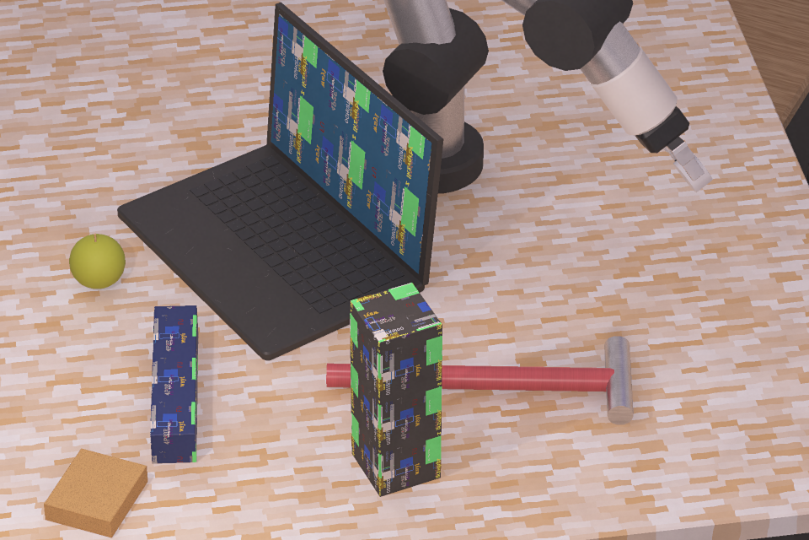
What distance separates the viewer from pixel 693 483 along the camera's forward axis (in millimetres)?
3014

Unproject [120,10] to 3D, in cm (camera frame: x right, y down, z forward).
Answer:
(-34.9, -31.8, 366.2)

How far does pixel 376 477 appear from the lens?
117.78 inches

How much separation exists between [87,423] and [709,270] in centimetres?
70.8

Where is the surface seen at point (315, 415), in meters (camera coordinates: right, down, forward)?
(-0.092, 0.151, 3.092)

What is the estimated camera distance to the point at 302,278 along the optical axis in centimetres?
324.6

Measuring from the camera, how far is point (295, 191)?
3.36m

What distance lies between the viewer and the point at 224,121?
3487mm

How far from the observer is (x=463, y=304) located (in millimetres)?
3231

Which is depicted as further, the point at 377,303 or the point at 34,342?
the point at 34,342

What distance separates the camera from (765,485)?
301.2 cm

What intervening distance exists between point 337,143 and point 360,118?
0.220ft

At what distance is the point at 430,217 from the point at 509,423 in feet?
0.82

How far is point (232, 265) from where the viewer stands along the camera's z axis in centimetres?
326.3

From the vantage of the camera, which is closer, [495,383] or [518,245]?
[495,383]

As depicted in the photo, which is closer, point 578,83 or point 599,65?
point 599,65

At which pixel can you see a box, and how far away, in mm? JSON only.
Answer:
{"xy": [174, 385], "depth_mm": 3068}

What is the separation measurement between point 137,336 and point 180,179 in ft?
0.90
